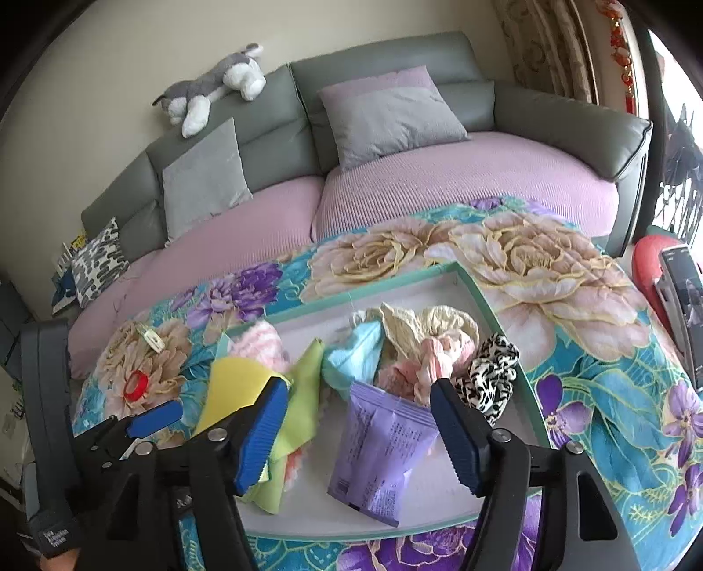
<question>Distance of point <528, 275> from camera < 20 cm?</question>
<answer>nope</answer>
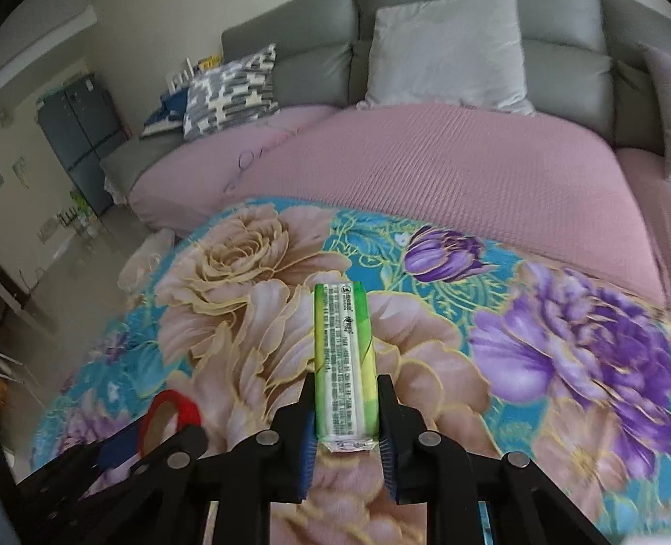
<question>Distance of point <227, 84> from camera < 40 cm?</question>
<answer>nope</answer>
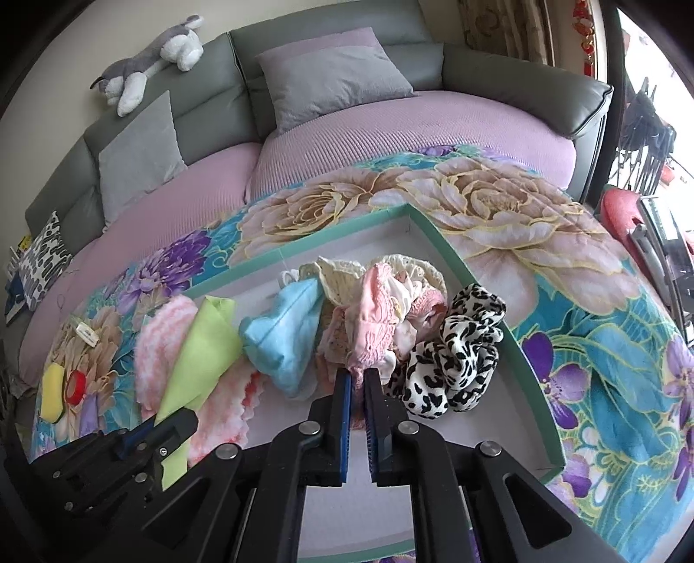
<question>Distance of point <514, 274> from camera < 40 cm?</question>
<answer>yep</answer>
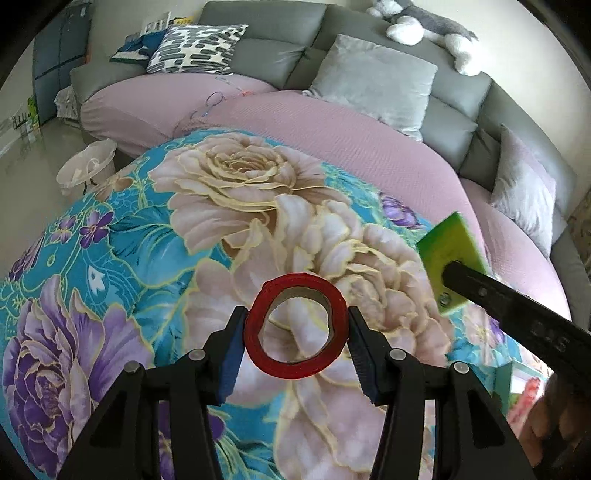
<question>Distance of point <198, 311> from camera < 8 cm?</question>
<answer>nope</answer>
